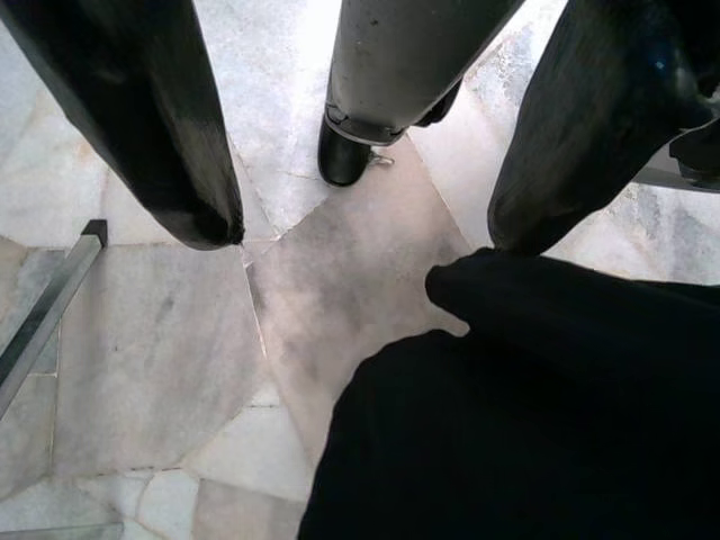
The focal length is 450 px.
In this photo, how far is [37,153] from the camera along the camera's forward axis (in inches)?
22.37

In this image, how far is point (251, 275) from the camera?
0.609 meters

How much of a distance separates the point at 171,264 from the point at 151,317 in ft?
0.253

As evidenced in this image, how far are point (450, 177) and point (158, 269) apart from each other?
0.419 metres

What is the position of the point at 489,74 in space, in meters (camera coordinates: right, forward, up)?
(0.182, 0.623, 0.290)

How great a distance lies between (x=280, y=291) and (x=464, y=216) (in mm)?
277

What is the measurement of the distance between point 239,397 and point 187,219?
591mm

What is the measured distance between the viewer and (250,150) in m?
0.597

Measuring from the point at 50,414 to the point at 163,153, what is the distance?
0.690 metres

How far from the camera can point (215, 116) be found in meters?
0.080

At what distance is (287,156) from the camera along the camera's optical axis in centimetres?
60.3

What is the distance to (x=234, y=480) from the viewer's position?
633 mm

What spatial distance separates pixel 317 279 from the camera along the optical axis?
0.616m

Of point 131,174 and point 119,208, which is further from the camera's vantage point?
point 119,208

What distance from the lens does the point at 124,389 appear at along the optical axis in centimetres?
60.7

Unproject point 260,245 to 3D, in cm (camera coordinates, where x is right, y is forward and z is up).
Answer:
(-13.6, 60.7, 4.8)

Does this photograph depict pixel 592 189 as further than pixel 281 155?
No

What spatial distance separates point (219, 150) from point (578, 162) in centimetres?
6.2

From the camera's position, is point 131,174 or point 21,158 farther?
point 21,158

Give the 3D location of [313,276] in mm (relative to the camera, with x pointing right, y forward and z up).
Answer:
(-65, 616, 6)

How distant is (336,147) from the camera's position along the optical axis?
53.4cm
